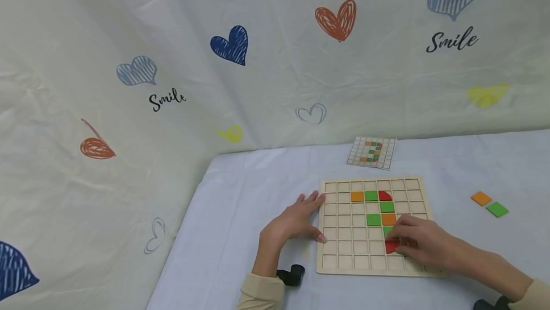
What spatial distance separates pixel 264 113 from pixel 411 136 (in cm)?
37.9

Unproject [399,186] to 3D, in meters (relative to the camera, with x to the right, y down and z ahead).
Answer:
(0.268, 0.076, 0.558)

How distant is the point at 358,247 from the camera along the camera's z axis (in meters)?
0.51

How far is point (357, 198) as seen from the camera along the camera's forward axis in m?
0.57

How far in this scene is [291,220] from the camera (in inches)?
18.71

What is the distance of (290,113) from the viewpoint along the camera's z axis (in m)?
0.67

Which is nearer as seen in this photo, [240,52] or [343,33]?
[343,33]

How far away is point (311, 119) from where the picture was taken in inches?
26.71

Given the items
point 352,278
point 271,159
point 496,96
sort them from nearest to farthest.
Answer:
point 352,278
point 496,96
point 271,159

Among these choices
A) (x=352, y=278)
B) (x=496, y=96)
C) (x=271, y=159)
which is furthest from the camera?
(x=271, y=159)

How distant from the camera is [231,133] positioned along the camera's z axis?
71.3 cm

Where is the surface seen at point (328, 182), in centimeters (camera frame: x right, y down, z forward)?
(12.7, 7.2, 62.5)

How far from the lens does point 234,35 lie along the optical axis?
519 millimetres

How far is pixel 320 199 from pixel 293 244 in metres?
0.12

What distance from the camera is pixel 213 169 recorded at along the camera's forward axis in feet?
2.55

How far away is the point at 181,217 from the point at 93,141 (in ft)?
1.10

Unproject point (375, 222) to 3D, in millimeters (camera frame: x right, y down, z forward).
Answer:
(201, 149, 528)

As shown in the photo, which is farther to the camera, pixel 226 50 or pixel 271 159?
pixel 271 159

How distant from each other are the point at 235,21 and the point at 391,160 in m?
0.47

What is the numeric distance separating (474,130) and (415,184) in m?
0.23

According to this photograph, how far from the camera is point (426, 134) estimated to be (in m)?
0.64

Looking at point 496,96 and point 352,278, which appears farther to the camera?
point 496,96

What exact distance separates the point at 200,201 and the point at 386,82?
0.55 metres
